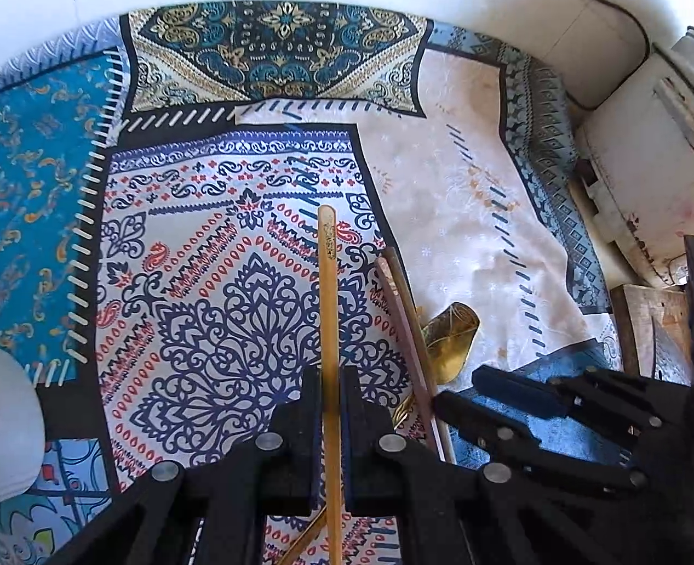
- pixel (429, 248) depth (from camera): 20 cm
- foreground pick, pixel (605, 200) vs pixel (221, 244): Pixel (221, 244)
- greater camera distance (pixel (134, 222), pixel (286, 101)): Pixel (286, 101)
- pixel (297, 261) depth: 18 cm
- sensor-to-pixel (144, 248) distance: 16 cm
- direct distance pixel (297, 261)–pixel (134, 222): 10 cm
